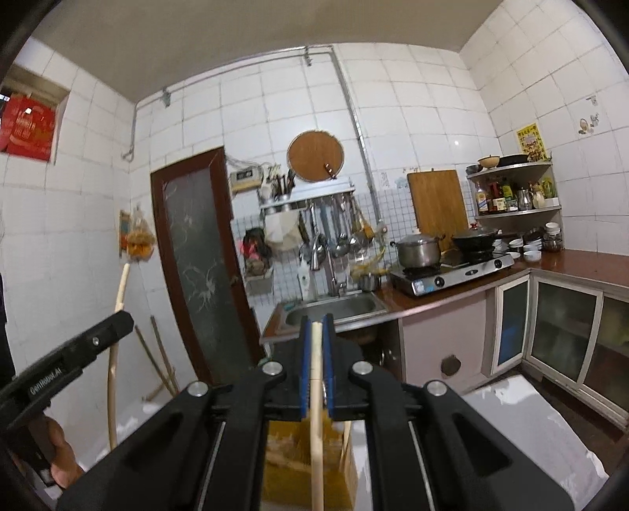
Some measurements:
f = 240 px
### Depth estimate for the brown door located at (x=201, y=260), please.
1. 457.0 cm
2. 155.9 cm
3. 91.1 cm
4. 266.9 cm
2

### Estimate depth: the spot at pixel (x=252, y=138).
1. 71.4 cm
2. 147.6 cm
2

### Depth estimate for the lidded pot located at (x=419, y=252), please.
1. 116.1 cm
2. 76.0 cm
1

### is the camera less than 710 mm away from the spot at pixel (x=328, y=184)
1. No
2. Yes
1

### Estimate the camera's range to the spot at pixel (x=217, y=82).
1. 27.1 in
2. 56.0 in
2

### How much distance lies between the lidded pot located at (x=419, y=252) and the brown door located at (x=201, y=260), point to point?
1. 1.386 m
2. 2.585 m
1

